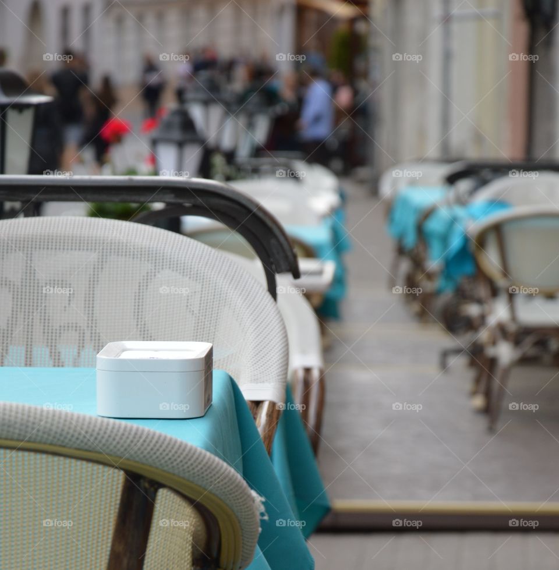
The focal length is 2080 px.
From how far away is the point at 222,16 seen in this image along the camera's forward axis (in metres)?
78.0

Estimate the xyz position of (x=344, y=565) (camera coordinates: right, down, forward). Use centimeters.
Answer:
(17, 72, 534)

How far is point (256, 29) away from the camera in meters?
74.5

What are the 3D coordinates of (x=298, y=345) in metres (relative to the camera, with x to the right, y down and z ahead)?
(0.05, 0.16, 5.36)

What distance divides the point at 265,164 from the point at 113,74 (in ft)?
120

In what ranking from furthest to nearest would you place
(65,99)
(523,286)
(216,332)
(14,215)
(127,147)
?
1. (65,99)
2. (127,147)
3. (523,286)
4. (14,215)
5. (216,332)

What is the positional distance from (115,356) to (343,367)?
801cm

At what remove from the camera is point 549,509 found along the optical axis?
6.14 m

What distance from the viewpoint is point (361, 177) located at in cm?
3566

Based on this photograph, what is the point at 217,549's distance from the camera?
7.38 ft

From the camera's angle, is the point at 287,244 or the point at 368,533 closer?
the point at 287,244

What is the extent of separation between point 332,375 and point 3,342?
21.8 feet

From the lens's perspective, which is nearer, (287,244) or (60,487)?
(60,487)

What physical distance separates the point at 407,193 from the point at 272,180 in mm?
1394

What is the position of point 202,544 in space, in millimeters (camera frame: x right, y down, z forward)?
(-83, 282, 2262)

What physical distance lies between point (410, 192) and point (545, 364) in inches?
187

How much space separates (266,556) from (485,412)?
5786 mm

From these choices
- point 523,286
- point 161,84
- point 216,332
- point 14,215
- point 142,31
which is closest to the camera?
point 216,332

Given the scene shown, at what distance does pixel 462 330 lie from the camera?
11555 millimetres

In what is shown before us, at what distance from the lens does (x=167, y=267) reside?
3693mm

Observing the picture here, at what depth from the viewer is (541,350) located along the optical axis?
34.4 ft

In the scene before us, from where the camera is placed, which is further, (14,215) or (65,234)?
(14,215)

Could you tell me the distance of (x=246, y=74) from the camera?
3161 cm
